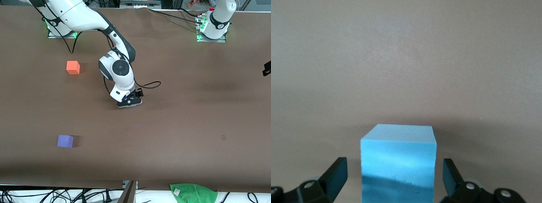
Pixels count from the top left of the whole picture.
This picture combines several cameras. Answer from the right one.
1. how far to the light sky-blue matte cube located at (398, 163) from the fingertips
About 0.038 m
